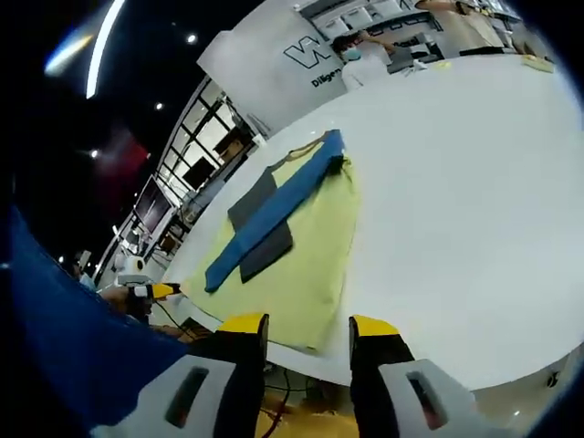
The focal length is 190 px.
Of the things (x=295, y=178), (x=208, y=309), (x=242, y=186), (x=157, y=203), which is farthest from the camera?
(x=157, y=203)

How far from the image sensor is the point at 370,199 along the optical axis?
0.202m

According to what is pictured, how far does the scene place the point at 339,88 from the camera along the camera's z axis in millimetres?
2172

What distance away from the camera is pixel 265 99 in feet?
7.959

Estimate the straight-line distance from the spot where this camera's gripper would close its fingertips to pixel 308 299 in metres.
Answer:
0.034

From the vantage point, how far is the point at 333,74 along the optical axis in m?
2.022

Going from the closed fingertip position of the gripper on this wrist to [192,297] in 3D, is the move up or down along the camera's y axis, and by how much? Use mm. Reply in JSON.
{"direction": "down", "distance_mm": 82}

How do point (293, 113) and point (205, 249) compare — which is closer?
point (205, 249)

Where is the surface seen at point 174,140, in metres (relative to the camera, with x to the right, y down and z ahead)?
(-3.556, -2.420, 4.033)

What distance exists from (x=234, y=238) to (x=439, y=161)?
1.160 ft

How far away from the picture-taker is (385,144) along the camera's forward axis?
0.855 ft

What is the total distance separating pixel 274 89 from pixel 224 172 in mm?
1463

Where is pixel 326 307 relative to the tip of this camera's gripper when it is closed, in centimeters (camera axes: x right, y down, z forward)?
(0.6, 0.7, 1.6)

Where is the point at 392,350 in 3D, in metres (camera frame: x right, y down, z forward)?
(0.038, 0.053, 0.065)

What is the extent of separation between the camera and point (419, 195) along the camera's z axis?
6.34 inches

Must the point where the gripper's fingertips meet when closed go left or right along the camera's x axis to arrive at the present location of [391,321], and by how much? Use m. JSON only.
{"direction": "right", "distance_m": 0.047}

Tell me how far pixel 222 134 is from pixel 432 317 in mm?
4747

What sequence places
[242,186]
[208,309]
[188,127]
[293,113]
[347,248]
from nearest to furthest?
1. [347,248]
2. [208,309]
3. [242,186]
4. [293,113]
5. [188,127]

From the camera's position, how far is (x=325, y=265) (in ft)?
0.577

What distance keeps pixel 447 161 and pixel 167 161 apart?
650.9 centimetres

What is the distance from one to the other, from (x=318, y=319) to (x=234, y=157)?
9.167 ft

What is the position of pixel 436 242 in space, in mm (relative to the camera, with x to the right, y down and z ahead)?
(101, 10, 122)

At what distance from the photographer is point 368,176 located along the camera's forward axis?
233 millimetres

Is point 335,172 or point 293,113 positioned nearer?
point 335,172

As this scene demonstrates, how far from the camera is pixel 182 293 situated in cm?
36.8

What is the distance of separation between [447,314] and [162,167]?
22.270ft
